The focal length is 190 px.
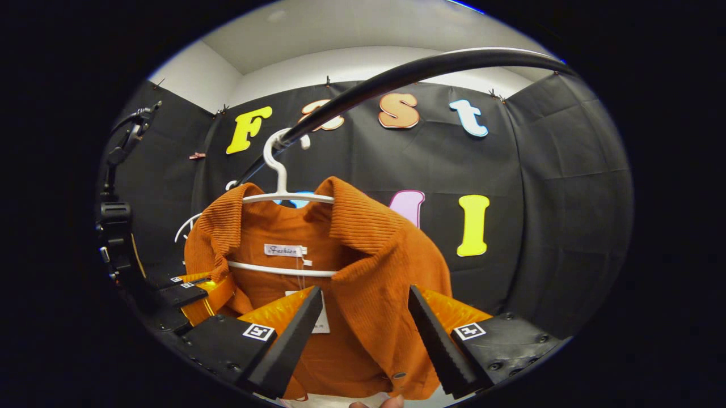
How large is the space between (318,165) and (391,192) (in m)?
0.324

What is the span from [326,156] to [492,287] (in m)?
1.036

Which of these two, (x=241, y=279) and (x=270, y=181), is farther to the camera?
(x=270, y=181)

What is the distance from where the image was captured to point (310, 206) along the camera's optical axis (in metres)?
0.206

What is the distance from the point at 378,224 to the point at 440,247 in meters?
0.603

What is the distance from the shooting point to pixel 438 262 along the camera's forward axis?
17.2 cm

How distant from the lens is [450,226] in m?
0.664

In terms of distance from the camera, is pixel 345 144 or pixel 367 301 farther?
pixel 345 144

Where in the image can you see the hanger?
(281, 195)

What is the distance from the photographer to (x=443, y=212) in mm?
672

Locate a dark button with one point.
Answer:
(400, 374)

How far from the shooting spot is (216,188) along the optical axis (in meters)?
0.754

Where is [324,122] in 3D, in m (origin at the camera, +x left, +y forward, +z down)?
(0.037, 0.146, -0.090)

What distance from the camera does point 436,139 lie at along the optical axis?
28.16 inches

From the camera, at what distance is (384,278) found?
0.491ft

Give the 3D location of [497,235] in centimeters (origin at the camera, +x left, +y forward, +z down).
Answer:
(-59.9, 64.8, 13.6)

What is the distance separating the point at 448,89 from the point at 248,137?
1.178 metres

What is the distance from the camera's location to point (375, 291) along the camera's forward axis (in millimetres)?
148
